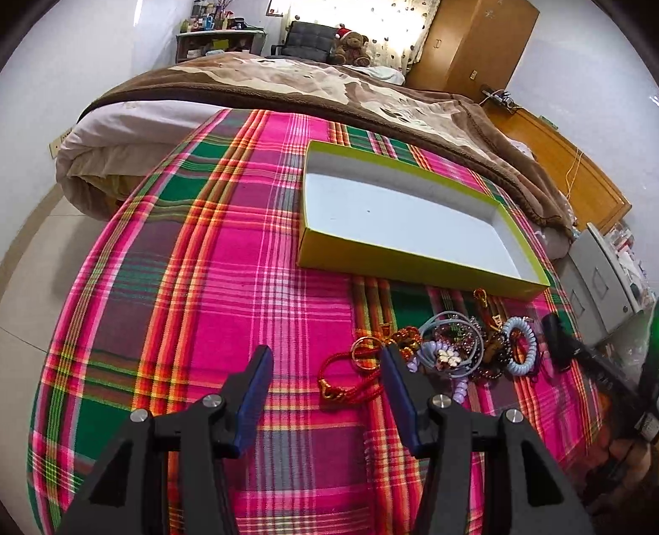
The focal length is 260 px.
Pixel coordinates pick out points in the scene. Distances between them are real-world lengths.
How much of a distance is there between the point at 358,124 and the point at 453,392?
0.537 m

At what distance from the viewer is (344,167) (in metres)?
0.270

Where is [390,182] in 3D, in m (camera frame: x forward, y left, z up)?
(0.286, -0.072, 0.100)

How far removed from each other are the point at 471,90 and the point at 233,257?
224.8 centimetres

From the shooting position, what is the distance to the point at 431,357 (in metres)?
0.151

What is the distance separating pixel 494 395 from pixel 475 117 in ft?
5.596

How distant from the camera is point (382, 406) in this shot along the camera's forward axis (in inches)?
5.11

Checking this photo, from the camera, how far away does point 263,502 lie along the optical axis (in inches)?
3.20

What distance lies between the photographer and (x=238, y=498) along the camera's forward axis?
0.260 ft

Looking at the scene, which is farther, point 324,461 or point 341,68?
point 341,68

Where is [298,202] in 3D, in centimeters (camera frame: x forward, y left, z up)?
(22.4, 2.7, 5.8)

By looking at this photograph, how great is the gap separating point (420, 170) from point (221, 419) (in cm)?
30.3

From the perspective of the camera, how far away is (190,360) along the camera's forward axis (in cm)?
11.8

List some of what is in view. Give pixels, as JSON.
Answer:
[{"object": "red cord charm", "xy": [350, 381]}]

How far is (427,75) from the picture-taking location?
1683 mm

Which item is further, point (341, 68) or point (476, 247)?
point (341, 68)

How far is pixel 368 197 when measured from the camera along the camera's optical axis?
0.840ft

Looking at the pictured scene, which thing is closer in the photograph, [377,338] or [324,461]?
[324,461]
